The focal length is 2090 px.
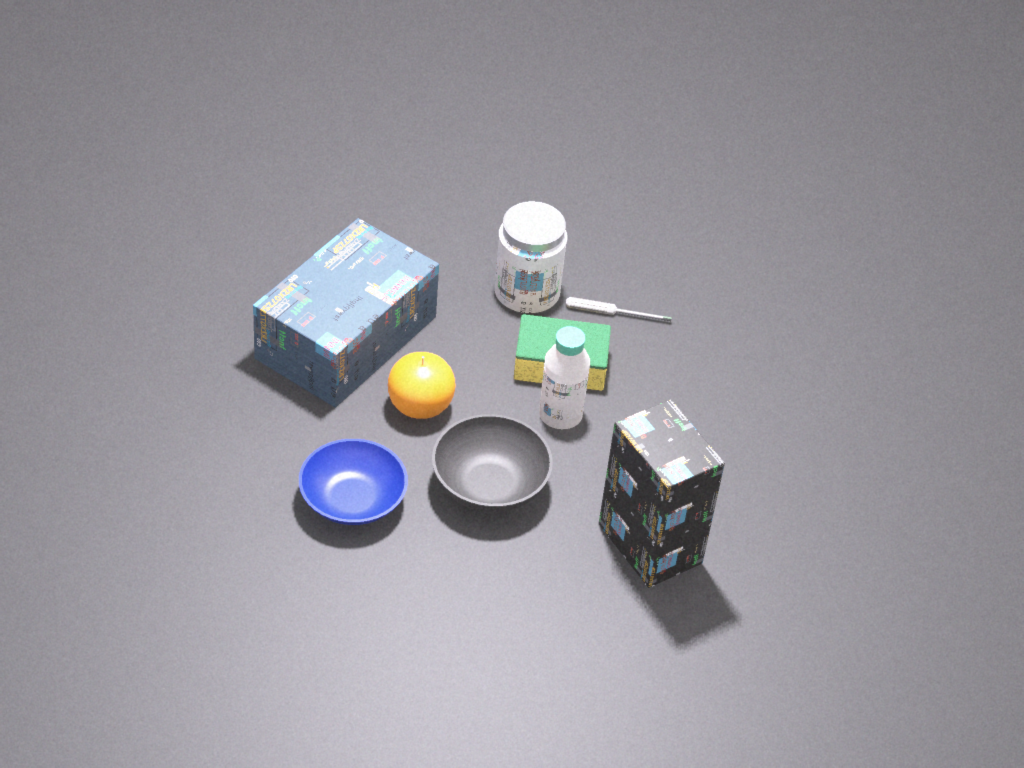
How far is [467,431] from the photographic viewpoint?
2182 millimetres

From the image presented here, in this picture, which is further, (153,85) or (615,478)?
(153,85)

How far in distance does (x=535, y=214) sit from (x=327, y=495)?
0.400 m

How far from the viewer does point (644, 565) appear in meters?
2.080

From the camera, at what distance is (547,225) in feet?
7.481

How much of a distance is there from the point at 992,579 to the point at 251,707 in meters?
0.762

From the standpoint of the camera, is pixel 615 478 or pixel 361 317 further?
pixel 361 317

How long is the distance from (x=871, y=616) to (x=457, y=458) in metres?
0.454

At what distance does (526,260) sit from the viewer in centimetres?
227.6

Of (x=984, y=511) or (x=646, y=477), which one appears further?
(x=984, y=511)

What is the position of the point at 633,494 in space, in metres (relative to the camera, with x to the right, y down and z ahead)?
(0.119, 0.108, 2.046)

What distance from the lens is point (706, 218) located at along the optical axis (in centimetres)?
247.1

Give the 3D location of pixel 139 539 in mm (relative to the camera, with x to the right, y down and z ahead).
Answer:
(-373, 156, 2089)

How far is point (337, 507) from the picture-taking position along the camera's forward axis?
212.9 cm

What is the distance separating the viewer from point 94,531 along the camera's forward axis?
2.092m

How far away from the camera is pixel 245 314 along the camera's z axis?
2311 mm

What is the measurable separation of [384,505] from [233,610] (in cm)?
19.6
